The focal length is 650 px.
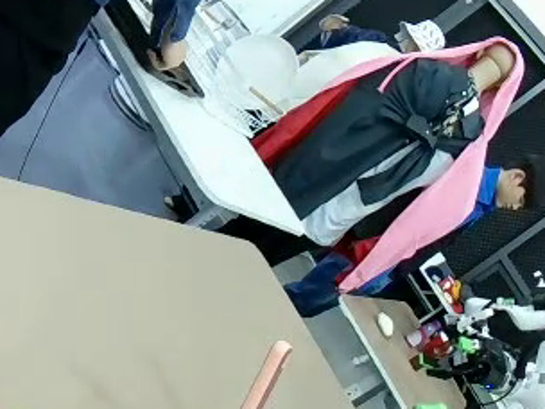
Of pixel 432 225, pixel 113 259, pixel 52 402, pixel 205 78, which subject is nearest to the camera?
pixel 52 402

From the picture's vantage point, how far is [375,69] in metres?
2.109

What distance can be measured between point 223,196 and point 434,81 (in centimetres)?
93.9

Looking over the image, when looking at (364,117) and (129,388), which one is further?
(364,117)

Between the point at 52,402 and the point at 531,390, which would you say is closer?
the point at 52,402

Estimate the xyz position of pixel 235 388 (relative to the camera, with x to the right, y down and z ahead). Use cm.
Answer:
(-4.7, 24.2, 83.6)

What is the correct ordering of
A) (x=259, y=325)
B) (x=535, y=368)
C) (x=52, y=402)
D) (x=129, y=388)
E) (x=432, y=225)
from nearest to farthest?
(x=52, y=402) < (x=129, y=388) < (x=259, y=325) < (x=535, y=368) < (x=432, y=225)

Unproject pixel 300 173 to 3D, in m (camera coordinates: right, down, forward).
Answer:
(0.090, -0.102, 2.102)

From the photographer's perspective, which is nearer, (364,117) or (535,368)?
(535,368)

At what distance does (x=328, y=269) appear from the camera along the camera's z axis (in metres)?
2.280

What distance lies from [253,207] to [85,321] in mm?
912

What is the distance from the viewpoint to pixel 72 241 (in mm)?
726

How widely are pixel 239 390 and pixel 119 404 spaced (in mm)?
265

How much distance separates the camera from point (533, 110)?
427.4 cm

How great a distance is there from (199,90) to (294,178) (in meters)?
0.549

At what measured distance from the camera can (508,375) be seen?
3.826 feet

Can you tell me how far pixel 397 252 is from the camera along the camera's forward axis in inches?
82.76

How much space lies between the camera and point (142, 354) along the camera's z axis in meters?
0.698

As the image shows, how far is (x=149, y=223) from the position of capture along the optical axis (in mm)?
940

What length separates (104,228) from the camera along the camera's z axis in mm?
813

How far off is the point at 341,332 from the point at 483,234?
2.532 meters

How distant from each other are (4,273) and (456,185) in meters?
1.695

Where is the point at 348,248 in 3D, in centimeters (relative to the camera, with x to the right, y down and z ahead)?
(26.9, 15.2, 227.5)
